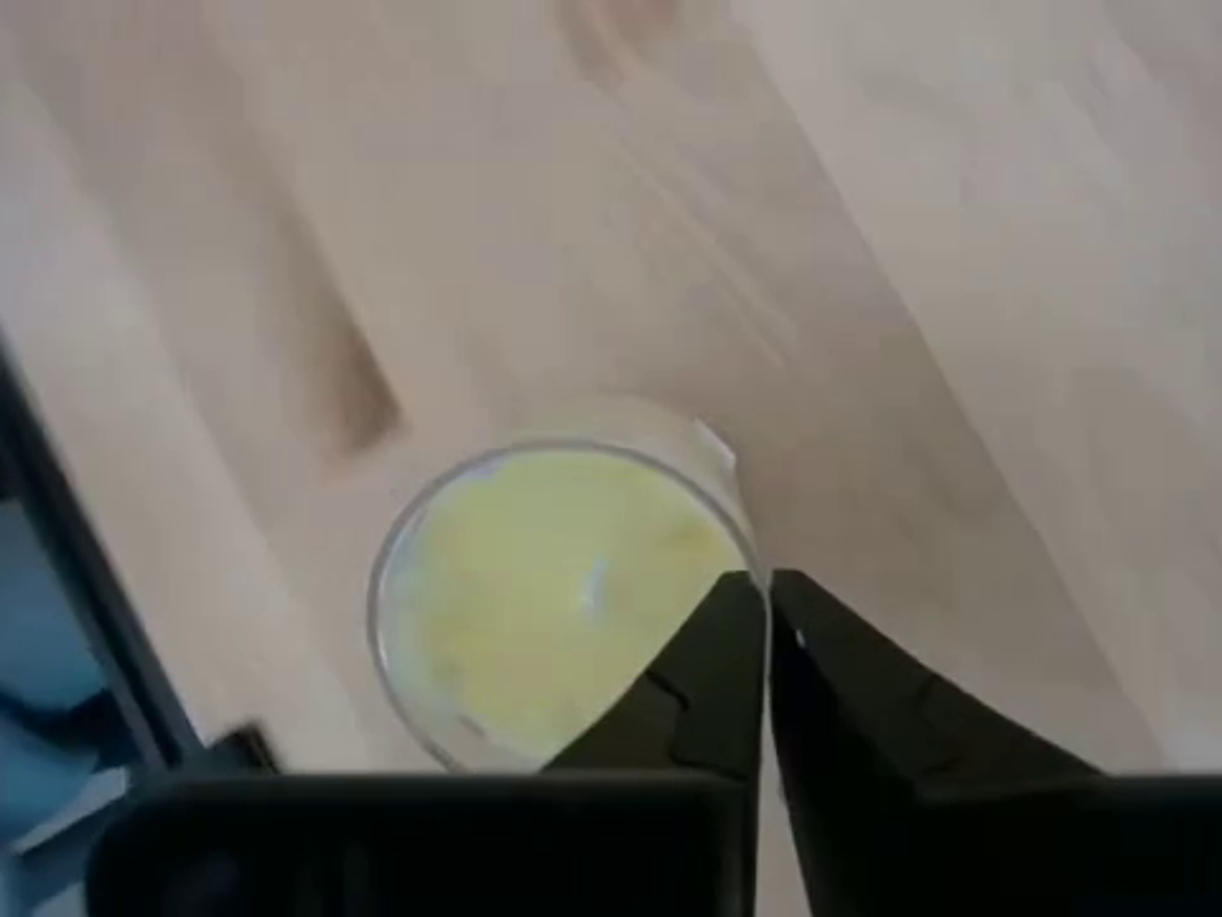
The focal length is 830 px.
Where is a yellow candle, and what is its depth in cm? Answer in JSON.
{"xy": [563, 551], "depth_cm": 13.5}
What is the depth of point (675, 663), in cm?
7.7
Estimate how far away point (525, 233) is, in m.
0.164
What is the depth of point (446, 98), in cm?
16.7
